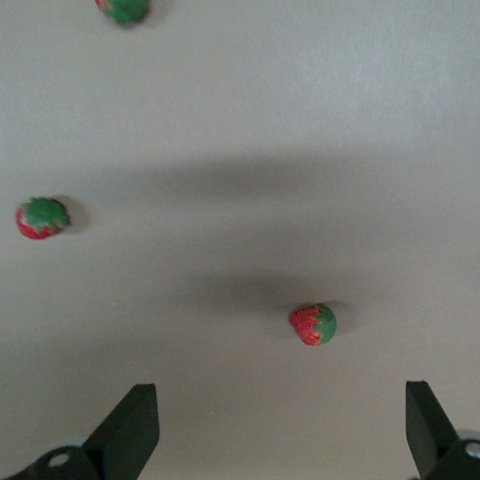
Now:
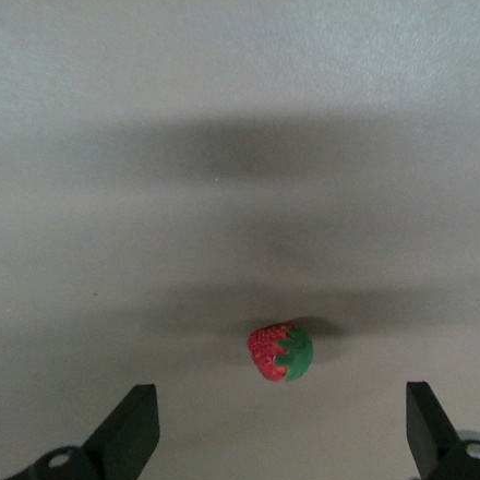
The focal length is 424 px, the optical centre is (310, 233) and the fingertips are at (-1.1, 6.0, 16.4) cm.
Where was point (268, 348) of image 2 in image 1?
[307, 320]
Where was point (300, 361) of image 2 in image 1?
[329, 328]
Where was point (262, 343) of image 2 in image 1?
[301, 317]
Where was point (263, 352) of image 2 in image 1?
[303, 323]
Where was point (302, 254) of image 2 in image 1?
[318, 251]
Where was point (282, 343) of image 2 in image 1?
[316, 316]
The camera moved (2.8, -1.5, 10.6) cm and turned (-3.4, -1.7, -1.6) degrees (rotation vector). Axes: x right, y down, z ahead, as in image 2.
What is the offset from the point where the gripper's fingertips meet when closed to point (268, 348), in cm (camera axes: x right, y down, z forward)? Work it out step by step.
Match in image 1: (307, 320)
Lens distortion: small
Corrected for the turn = (307, 320) rotated by (3.4, 1.7, 1.6) degrees = (317, 294)
Disparity in y = 294 − 348 = -54 px
Pixels from centre = 294 − 233 = 61 px
Depth = (focal length × move down − pixels from centre × move ahead) ÷ disparity = (424 × (-1.5) − 61 × 10.6) ÷ (-54) = (-636 − 646.6) ÷ (-54) = -1282.6 ÷ (-54) = 23.8 cm
Right of the camera = (x − centre x) × depth ÷ focal length = (268 − 310) × 23.8 ÷ 424 = -2.4 cm
Down from the camera = (y − centre y) × depth ÷ focal length = (348 − 233) × 23.8 ÷ 424 = 6.5 cm
Offset = (right, down, depth) − fingertips = (-2.4, 6.5, 23.8) − (-1.1, 6.0, 16.4) = (-1.3, 0.5, 7.4) cm
Would the fingertips close on that exact spot? no
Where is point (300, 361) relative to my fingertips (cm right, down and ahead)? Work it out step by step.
Match in image 1: (329, 328)
Lens distortion: small
Corrected for the turn = (329, 328) rotated by (3.4, 1.7, 1.6) degrees = (339, 303)
Disparity in y = 303 − 361 = -58 px
Pixels from centre = 303 − 233 = 70 px
Depth = (focal length × move down − pixels from centre × move ahead) ÷ disparity = (424 × (-1.5) − 70 × 10.6) ÷ (-58) = (-636 − 742) ÷ (-58) = -1378 ÷ (-58) = 23.8 cm
Right of the camera = (x − centre x) × depth ÷ focal length = (300 − 310) × 23.8 ÷ 424 = -0.6 cm
Down from the camera = (y − centre y) × depth ÷ focal length = (361 − 233) × 23.8 ÷ 424 = 7.2 cm
Offset = (right, down, depth) − fingertips = (-0.6, 7.2, 23.8) − (-1.1, 6.0, 16.4) = (0.5, 1.2, 7.4) cm
Would the fingertips close on that exact spot? no
